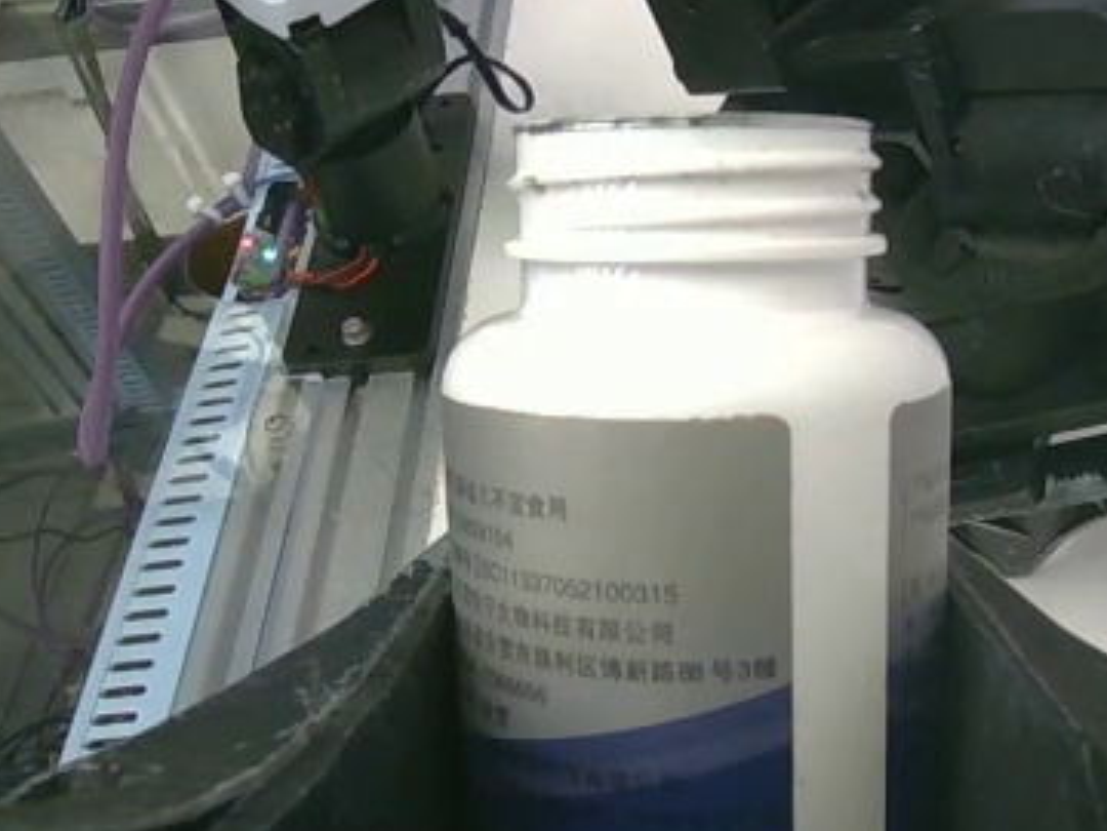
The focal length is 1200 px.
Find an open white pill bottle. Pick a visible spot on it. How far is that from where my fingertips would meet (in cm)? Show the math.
Where the fingertips would meet: at (706, 557), depth ≈ 14.9 cm
Open white pill bottle: at (699, 438), depth ≈ 9.7 cm
Ahead = object depth − fingertip depth = 9.7 − 14.9 = -5.2 cm
Right of the fingertips ≈ 0.0 cm
Down from the fingertips ≈ -1.6 cm
Distance = √(ahead² + right² + down²) = √((-5.2)² + 0.0² + (-1.6)²) = 5.4 cm
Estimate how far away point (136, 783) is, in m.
0.074
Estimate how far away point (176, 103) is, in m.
0.765
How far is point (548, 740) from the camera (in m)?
0.105
